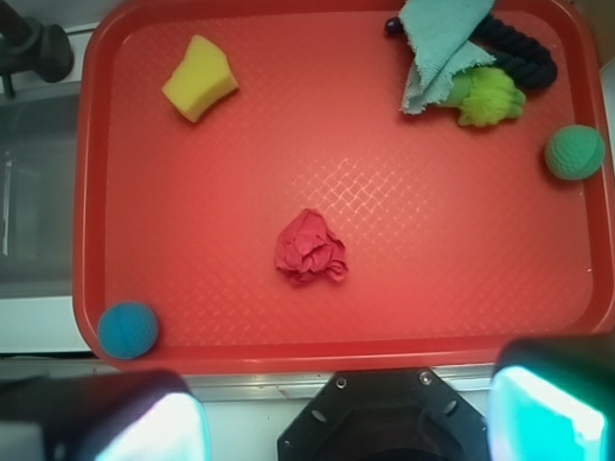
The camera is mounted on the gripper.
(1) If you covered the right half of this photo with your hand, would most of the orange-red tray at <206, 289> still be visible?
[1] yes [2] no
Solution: 1
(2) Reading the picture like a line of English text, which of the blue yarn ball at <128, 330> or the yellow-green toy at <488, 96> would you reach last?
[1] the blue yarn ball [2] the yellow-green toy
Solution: 2
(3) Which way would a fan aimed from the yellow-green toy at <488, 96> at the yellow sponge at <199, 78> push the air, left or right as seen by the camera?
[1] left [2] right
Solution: 1
